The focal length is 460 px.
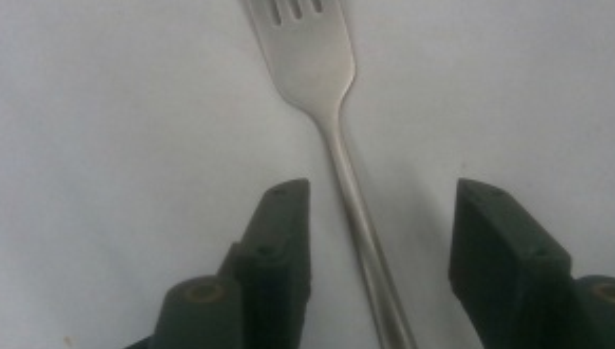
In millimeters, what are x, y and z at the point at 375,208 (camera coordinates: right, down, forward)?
(19, 9, 125)

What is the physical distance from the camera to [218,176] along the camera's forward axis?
5.14 inches

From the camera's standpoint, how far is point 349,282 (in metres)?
0.125

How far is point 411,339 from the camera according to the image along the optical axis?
123 mm

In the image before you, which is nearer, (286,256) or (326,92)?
(286,256)

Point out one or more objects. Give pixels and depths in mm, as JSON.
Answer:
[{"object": "silver metal fork", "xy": [318, 58], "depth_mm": 128}]

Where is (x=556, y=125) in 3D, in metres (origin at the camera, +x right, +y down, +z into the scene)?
(0.068, -0.013, 0.120)

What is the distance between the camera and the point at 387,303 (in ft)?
0.405

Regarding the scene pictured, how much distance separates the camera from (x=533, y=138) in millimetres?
120

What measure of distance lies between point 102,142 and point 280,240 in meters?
0.081

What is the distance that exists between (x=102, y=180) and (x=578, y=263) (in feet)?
0.438

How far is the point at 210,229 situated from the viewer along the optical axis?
0.130m

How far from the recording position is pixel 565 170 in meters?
0.119

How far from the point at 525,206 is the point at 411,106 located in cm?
4.1

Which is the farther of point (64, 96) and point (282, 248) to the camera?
point (64, 96)

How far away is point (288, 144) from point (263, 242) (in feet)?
0.181

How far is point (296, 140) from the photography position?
0.421 feet
